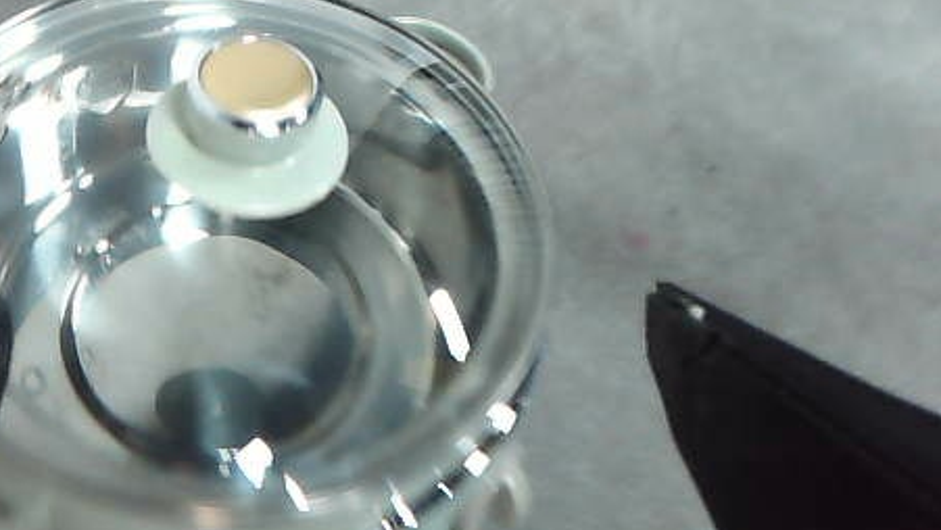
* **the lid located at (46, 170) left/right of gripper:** Left.
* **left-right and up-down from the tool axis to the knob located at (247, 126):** Left 0.027 m and down 0.035 m.
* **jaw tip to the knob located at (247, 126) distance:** 0.178 m.
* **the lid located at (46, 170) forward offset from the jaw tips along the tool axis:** 0.244 m.
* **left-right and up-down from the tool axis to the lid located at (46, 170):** Left 0.116 m and down 0.081 m.
